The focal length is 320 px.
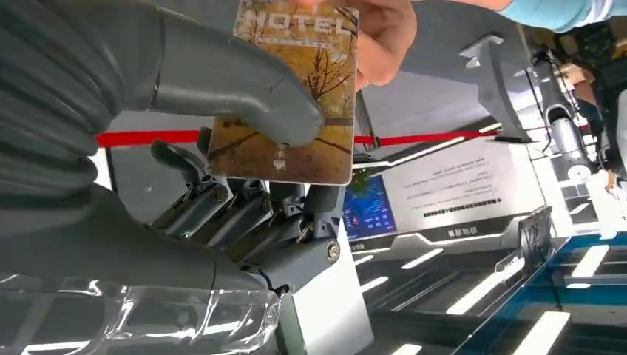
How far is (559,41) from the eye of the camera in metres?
1.301

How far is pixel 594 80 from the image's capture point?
120.7 cm

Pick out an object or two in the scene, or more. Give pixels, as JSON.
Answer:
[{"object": "hotel key card", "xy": [337, 92]}]

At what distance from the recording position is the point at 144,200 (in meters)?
3.135

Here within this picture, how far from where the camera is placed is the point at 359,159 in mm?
1300
